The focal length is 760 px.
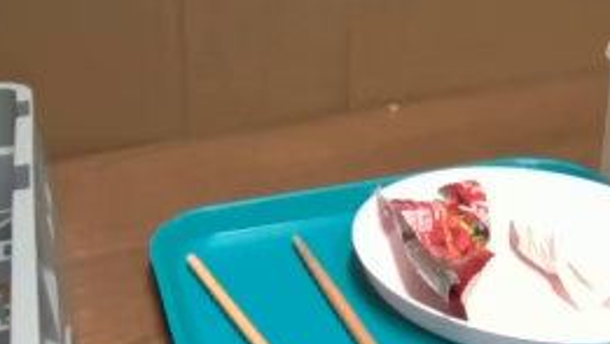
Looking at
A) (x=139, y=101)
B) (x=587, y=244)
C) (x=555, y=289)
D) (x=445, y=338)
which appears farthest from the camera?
(x=139, y=101)

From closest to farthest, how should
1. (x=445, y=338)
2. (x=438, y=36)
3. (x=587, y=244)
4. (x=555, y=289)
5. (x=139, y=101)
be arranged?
(x=445, y=338) → (x=555, y=289) → (x=587, y=244) → (x=139, y=101) → (x=438, y=36)

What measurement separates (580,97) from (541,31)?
2.80 inches

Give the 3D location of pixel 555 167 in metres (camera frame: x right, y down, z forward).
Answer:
(0.165, -0.002, 0.537)

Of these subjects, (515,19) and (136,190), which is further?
(515,19)

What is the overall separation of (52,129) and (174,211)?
0.473 ft

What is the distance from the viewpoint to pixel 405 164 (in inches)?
22.74

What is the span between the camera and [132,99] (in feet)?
1.959

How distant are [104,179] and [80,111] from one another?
66mm

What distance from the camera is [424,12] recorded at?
67.1 centimetres

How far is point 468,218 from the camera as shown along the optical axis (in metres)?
0.449

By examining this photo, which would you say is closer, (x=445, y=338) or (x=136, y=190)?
(x=445, y=338)

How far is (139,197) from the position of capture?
0.527m

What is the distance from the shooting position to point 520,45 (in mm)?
727

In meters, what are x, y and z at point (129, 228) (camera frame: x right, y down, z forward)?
(-0.116, 0.037, 0.489)

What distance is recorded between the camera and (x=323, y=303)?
409 mm

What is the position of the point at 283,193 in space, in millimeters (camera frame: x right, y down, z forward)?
(-16, 15, 535)

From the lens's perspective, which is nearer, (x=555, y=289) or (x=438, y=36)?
(x=555, y=289)

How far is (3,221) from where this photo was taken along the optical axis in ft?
1.489

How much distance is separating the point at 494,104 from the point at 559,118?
0.058m

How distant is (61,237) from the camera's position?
1.557ft

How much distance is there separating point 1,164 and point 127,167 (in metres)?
0.123

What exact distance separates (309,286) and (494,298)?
0.096 metres
